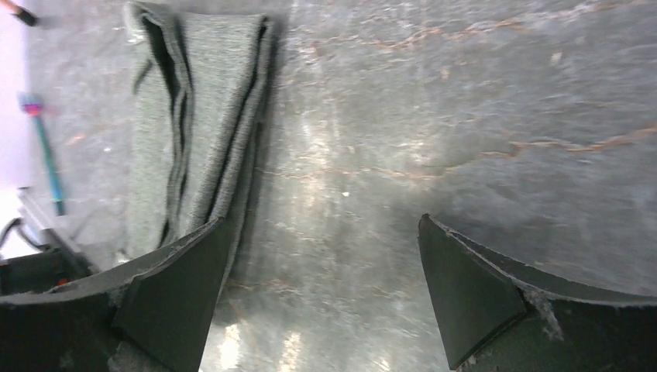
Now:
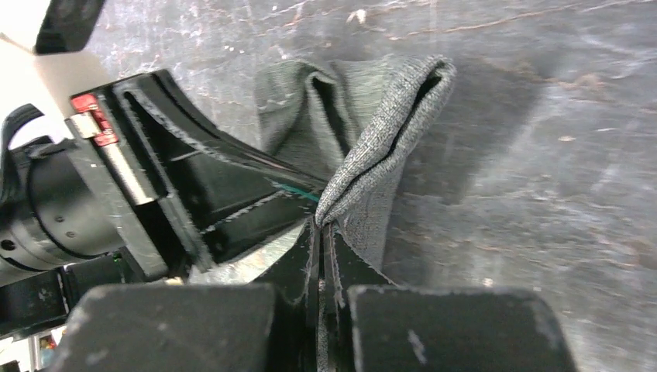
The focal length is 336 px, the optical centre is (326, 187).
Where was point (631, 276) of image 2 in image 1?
[316, 65]
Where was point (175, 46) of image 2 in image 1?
[86, 44]
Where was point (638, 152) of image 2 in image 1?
out of view
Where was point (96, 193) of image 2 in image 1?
out of view
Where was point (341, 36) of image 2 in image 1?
out of view
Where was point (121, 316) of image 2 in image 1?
on the gripper
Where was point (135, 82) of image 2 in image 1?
moved
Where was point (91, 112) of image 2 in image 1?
out of view
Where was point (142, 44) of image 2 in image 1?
[67, 54]
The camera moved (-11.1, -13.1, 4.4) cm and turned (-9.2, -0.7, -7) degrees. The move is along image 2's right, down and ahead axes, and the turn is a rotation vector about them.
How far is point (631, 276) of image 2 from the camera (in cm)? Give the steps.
Same point in image 1: (316, 65)
Lens distortion: small
With the camera's turn undone = (316, 65) rotated by (9.2, 0.7, 7) degrees = (339, 0)
Parallax in x = 339 - 631 = -292 px
Pixels from centre = 339 - 326 = 13 px
Depth = (focal length * move right - pixels from centre * move ahead) / parallax = (336 * (-11.1) - 13 * 4.4) / (-292) = (-3729.6 - 57.2) / (-292) = -3786.8 / (-292) = 13.0 cm
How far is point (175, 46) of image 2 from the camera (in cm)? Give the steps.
Same point in image 1: (86, 44)
Lens distortion: small
With the camera's turn undone = (86, 44) rotated by (9.2, 0.7, 7) degrees = (94, -55)
Parallax in y = -55 - 46 = -101 px
Pixels from centre = -55 - 187 = -242 px
Depth = (focal length * move down - pixels from centre * move ahead) / parallax = (336 * (-13.1) - (-242) * 4.4) / (-101) = (-4401.6 - (-1064.8)) / (-101) = -3336.8 / (-101) = 33.0 cm
